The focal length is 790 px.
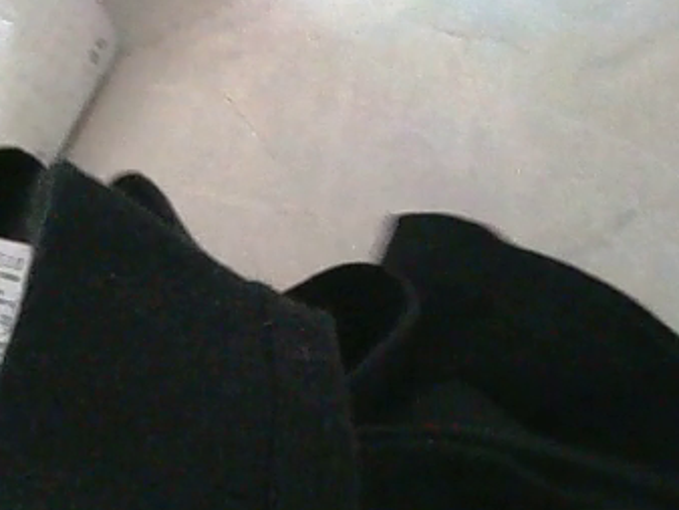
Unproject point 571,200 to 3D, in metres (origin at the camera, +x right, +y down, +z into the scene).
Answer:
(0.083, -0.019, 0.301)

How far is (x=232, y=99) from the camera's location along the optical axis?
0.43 meters

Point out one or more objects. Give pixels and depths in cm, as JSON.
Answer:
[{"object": "shirt", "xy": [160, 424], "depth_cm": 6.3}]

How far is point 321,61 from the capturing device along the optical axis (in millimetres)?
408

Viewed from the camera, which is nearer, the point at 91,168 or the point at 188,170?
the point at 188,170

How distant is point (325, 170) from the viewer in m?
0.37

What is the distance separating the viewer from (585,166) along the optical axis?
0.998 feet

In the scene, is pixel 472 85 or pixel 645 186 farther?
pixel 472 85

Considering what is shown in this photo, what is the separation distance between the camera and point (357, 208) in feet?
1.16

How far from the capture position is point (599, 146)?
1.001 feet

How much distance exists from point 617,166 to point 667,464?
11.3cm

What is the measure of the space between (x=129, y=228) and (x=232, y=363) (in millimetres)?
16

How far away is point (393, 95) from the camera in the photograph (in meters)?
0.37

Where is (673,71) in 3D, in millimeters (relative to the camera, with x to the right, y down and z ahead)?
(118, -65, 303)

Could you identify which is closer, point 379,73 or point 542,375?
point 542,375

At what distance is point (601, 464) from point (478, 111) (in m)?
0.17

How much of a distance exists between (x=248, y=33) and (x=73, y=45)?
116mm

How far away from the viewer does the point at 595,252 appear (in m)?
0.29
